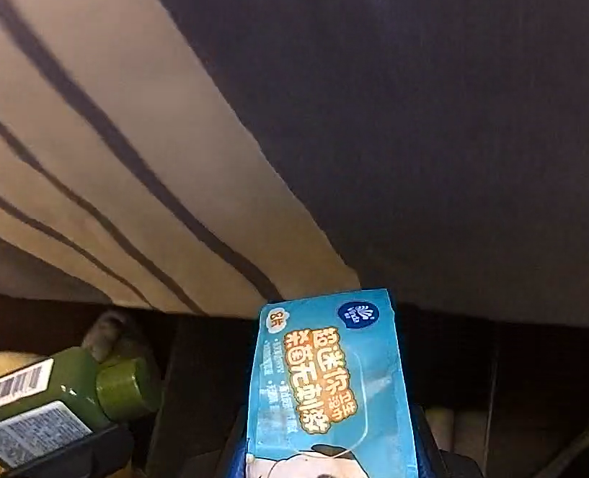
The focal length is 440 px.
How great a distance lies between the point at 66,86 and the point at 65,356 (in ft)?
0.304

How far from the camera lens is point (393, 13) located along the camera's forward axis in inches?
3.03

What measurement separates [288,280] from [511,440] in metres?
0.295

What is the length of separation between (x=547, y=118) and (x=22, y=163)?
0.178m

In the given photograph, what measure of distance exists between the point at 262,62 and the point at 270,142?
0.029 m

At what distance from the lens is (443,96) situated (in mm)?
92

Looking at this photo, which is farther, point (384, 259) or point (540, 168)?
point (384, 259)

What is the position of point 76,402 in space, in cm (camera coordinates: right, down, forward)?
(-7.4, 5.1, 12.7)

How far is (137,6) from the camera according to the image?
8.8cm

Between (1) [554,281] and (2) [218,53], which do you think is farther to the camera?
(1) [554,281]

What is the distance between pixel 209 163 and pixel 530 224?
0.331 feet

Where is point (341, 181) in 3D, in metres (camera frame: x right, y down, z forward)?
(0.014, -0.017, 0.132)

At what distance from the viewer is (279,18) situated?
8.5 centimetres

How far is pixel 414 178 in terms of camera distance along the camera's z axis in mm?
122

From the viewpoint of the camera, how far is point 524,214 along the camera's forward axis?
0.397 ft

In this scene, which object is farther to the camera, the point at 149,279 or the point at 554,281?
the point at 149,279

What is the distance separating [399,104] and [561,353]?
37.9cm

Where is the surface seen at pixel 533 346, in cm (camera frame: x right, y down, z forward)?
(23.0, 9.8, 37.6)

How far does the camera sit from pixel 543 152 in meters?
0.096

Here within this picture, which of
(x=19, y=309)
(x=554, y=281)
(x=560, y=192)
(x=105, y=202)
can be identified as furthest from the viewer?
(x=19, y=309)

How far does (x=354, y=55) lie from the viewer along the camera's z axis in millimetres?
89

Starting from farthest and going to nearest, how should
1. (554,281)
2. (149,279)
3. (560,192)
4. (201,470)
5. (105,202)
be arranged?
1. (149,279)
2. (105,202)
3. (554,281)
4. (560,192)
5. (201,470)

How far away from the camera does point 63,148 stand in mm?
141
